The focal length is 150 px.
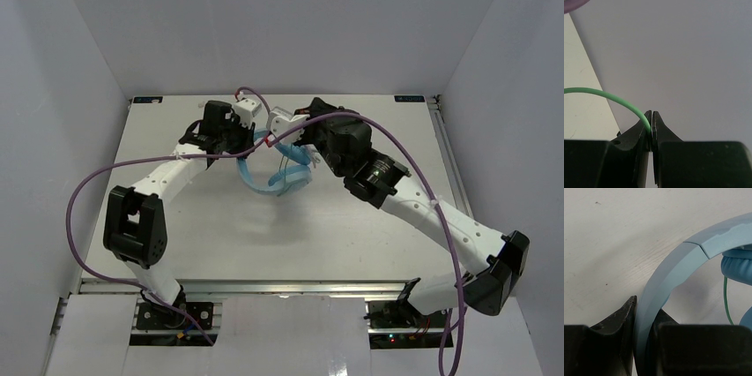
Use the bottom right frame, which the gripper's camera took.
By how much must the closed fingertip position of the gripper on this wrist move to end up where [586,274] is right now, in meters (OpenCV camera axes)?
(-0.117, -0.033, 0.123)

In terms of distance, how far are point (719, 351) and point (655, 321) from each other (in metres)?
0.057

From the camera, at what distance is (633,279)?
0.284 meters

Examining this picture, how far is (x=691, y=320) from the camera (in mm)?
296

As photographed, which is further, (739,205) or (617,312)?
(739,205)

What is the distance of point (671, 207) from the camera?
0.298m

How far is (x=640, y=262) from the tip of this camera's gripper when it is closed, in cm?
14.9

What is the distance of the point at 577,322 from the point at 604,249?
5.59 inches

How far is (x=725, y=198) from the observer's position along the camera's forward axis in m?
0.313

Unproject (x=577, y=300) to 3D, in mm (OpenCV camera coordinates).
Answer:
(-146, 34, 268)

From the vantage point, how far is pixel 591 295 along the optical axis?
27.2 cm

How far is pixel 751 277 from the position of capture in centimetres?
9.9

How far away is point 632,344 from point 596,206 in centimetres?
27.4

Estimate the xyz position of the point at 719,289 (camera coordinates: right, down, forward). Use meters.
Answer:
(0.121, 0.014, 0.306)

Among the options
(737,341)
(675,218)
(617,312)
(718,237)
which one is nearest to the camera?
(737,341)

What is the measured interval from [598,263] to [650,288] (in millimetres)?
216

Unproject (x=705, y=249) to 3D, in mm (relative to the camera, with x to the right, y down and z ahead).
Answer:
(24, -16, 80)

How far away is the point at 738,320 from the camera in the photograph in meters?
0.309

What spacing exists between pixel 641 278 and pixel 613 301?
6.5 centimetres

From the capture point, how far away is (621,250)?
28.2 cm

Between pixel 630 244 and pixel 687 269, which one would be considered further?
pixel 630 244

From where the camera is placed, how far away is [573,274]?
0.269m

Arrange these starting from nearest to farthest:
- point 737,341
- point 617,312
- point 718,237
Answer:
point 737,341 → point 718,237 → point 617,312

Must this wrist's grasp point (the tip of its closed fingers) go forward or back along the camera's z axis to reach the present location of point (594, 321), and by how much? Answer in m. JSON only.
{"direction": "forward", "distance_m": 0.123}

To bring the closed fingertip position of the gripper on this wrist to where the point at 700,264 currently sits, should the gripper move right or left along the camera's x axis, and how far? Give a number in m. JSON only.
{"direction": "right", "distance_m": 0.036}

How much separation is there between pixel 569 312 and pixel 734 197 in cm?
38.7

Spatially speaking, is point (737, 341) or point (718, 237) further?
point (718, 237)
